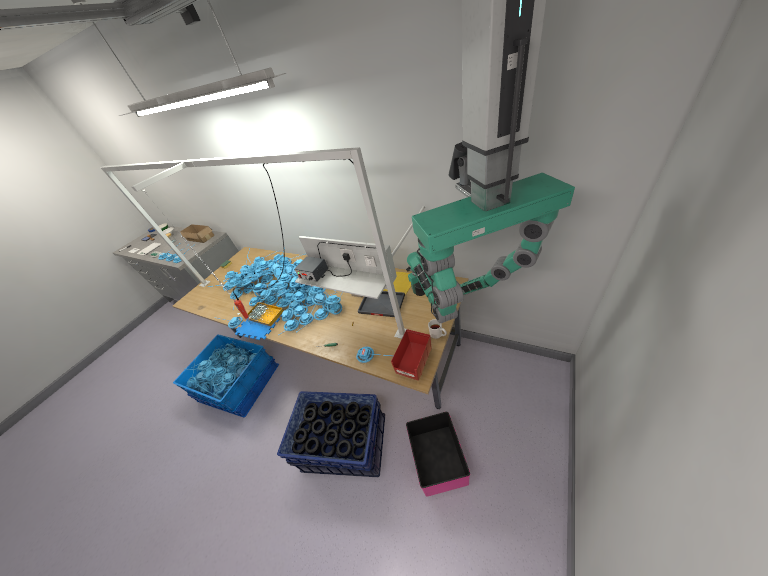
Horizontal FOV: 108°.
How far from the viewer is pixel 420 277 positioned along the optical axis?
1515 mm

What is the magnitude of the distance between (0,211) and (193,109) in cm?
234.3

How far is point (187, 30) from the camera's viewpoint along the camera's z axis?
1.65 meters

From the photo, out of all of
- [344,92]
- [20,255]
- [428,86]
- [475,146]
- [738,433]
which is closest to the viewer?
[738,433]

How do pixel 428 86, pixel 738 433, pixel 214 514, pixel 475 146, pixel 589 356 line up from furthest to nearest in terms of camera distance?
pixel 214 514 > pixel 589 356 > pixel 428 86 > pixel 475 146 > pixel 738 433

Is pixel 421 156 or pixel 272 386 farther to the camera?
pixel 272 386

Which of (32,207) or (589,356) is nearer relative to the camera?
(589,356)

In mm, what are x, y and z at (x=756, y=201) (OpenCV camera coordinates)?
(867, -201, 645)

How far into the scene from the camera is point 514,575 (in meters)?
1.45

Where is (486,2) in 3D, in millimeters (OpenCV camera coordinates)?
(244, -679, 660)

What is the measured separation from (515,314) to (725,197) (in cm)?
142.0

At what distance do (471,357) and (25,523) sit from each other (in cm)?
373.0

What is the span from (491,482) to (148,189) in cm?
433.8

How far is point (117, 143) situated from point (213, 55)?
6.473ft

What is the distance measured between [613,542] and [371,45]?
2.29 metres

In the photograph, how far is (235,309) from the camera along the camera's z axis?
2.31 m

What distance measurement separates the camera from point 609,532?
1070mm

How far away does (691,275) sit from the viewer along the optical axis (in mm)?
843

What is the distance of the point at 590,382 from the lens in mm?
1634

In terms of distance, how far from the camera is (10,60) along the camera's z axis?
2250 mm

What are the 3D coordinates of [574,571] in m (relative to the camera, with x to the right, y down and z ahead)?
(0.927, 1.380, 1.350)

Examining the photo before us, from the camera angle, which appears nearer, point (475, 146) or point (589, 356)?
point (475, 146)

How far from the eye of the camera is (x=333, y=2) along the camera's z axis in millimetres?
1261
